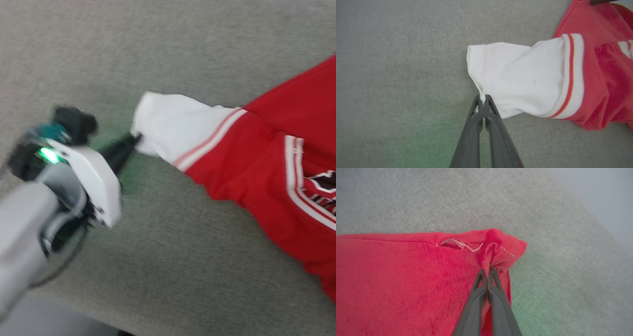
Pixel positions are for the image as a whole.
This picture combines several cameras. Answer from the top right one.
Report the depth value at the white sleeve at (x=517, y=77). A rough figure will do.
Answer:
117 millimetres
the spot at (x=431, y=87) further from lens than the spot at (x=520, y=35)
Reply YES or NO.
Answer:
NO
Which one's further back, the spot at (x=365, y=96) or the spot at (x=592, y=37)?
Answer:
the spot at (x=592, y=37)
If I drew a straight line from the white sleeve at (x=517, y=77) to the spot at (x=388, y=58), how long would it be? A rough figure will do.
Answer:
144 millimetres
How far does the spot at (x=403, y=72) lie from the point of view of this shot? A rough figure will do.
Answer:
119 millimetres
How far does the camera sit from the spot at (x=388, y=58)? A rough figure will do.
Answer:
124 millimetres
